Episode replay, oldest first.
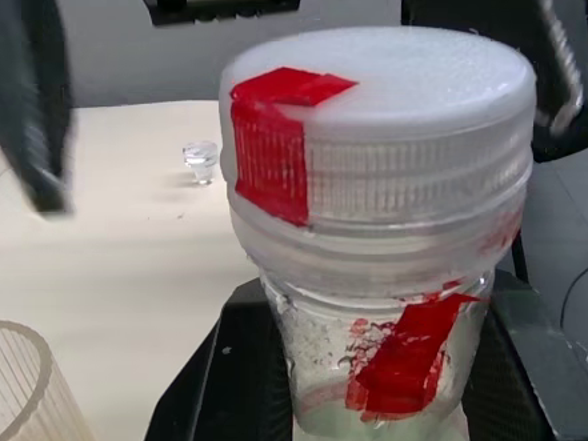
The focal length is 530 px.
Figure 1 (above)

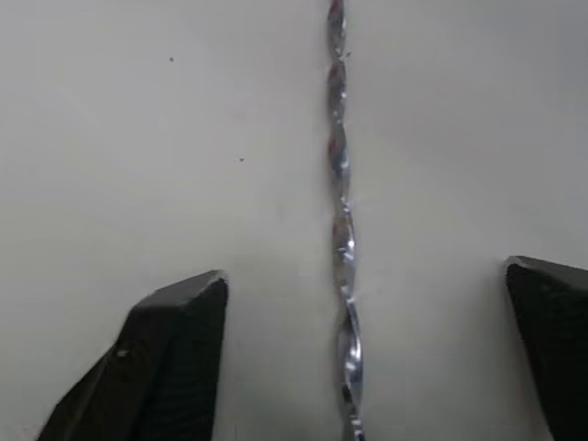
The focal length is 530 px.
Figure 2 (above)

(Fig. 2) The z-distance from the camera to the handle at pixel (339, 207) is 10.9cm.
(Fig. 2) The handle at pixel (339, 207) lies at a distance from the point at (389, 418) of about 4.3cm.
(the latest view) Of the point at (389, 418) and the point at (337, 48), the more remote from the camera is the point at (337, 48).
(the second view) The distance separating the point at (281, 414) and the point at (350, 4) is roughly 10.2cm.
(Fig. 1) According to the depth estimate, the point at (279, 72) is 6.2cm from the camera.
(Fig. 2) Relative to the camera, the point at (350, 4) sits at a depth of 13.6cm.
